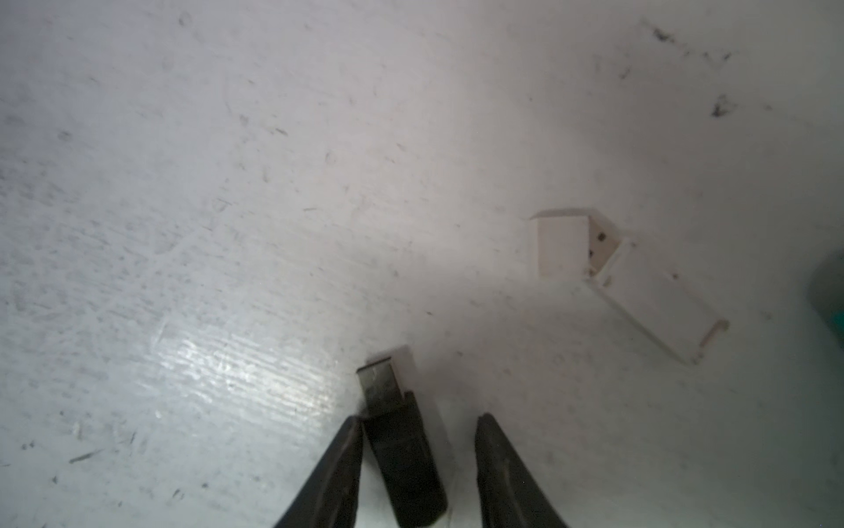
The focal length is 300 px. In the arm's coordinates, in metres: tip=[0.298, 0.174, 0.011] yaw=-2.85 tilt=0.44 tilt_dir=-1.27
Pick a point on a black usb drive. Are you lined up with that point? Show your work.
Black usb drive: pixel (405, 449)
Where the gripper would land: (421, 430)
Error right in the image ≈ -0.005 m
Error up in the image ≈ -0.005 m
Image right, in the arm's axes = (cos(yaw), sin(yaw)) = (cos(-2.85), sin(-2.85)) = (-0.958, -0.287)
Image up, in the arm's axes = (-sin(yaw), cos(yaw)) = (0.287, -0.958)
Move = error right × image right + error up × image up = -0.005 × (-0.958, -0.287) + (-0.005) × (0.287, -0.958) = (0.003, 0.006) m
Goal = tip + move = (0.298, 0.174) + (0.003, 0.006) = (0.301, 0.180) m
Distance to move = √(0.003² + 0.006²) = 0.007 m
Lined up (within 0.02 m)? 0.007 < 0.02, so yes
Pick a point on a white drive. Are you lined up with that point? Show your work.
White drive: pixel (640, 289)
Where the gripper would land: (421, 430)
Error right in the image ≈ 0.066 m
Error up in the image ≈ 0.043 m
Image right, in the arm's axes = (cos(yaw), sin(yaw)) = (cos(-2.85), sin(-2.85)) = (-0.958, -0.287)
Image up, in the arm's axes = (-sin(yaw), cos(yaw)) = (0.287, -0.958)
Move = error right × image right + error up × image up = 0.066 × (-0.958, -0.287) + 0.043 × (0.287, -0.958) = (-0.051, -0.060) m
Goal = tip + move = (0.298, 0.174) + (-0.051, -0.060) = (0.247, 0.114) m
Distance to move = √((-0.051)² + (-0.060)²) = 0.079 m
Lined up (within 0.02 m)? 0.079 ≥ 0.02, so no
